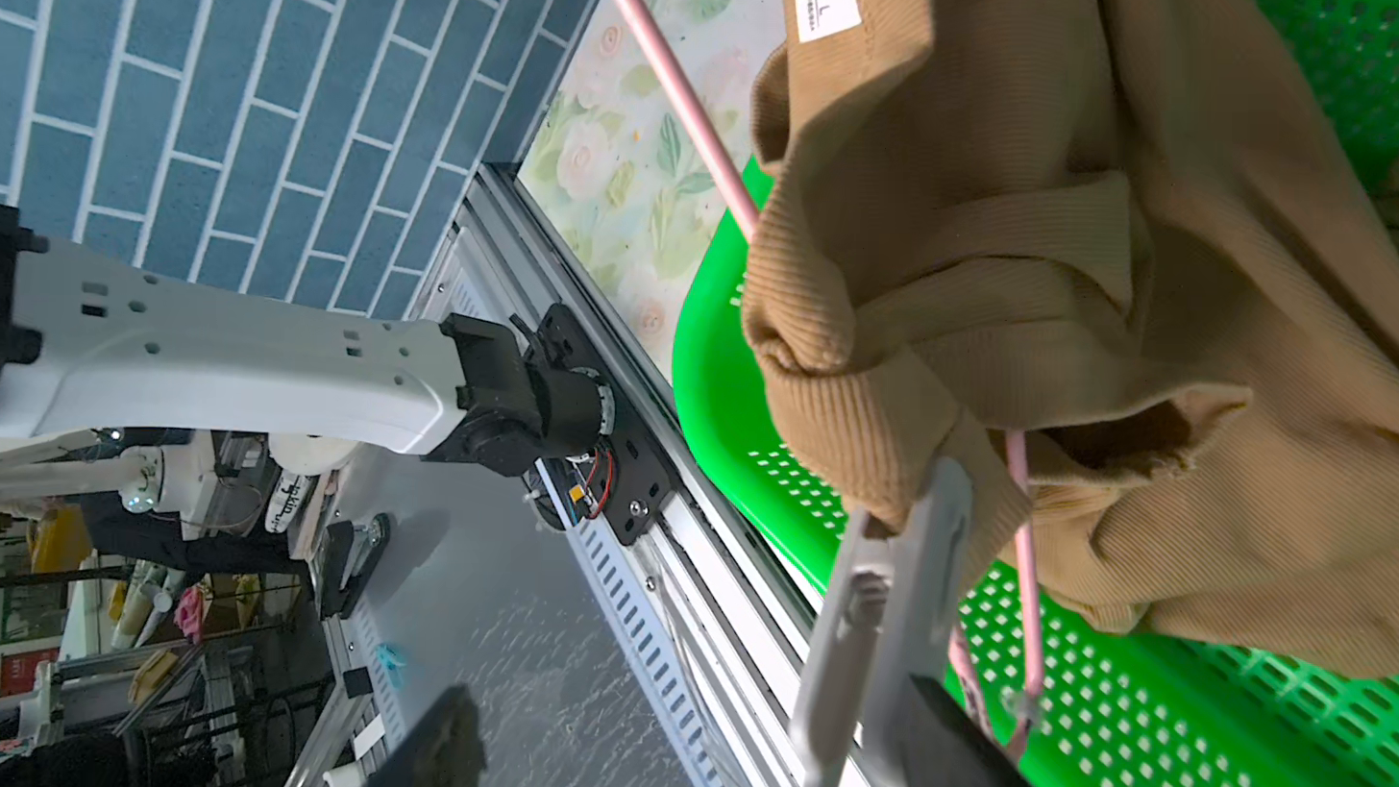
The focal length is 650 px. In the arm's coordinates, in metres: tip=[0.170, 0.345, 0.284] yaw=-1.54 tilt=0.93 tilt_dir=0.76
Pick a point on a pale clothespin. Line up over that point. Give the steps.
Pale clothespin: pixel (871, 621)
Spot straight below the gripper: (1042, 561)
Gap right in the image: about 0.017 m, after correcting for the viewing angle (in raw pixels, the point is left of the landing spot)
Gap up in the image: about 0.010 m, after correcting for the viewing angle (in raw pixels, the point is below the landing spot)
Image right, in the arm's axes = (cos(yaw), sin(yaw)) = (cos(-1.54), sin(-1.54)) = (0.031, -1.000)
Image up, in the arm's axes = (-sin(yaw), cos(yaw)) = (1.000, 0.031)
Move = gap right * image right + gap up * image up = 0.017 * (0.031, -1.000) + 0.010 * (1.000, 0.031) = (0.011, -0.017) m
New position = tip + move = (0.170, 0.345) + (0.011, -0.017) = (0.181, 0.328) m
Distance to move = sqrt(0.011^2 + (-0.017)^2) = 0.02025 m
Already lined up (within 0.02 m)? 0.02025 >= 0.02, so no
